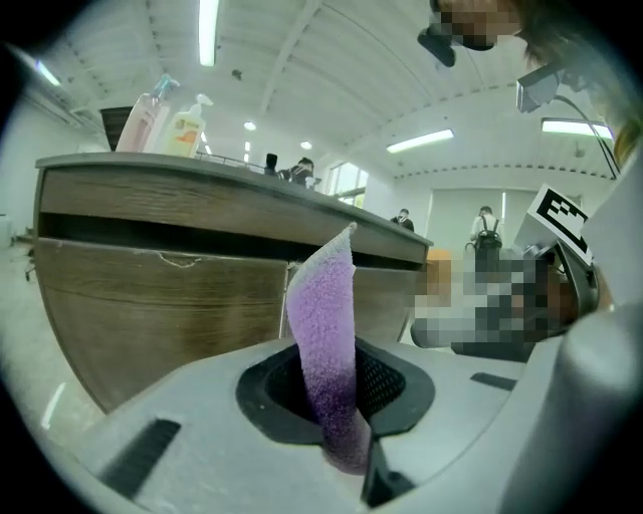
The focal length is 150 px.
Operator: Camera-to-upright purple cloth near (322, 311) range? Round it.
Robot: Looks like 7cm.
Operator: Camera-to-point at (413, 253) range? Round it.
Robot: Looks like 36cm.
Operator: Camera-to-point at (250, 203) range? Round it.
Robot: Looks like 15cm.
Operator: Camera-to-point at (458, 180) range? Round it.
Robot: Looks like 273cm.
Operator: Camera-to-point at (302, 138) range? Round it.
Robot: Looks like 277cm.
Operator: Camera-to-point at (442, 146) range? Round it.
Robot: Looks like 214cm.
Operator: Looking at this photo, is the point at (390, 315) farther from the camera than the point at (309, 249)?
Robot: Yes
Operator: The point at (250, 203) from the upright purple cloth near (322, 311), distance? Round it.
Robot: Looks like 14cm.
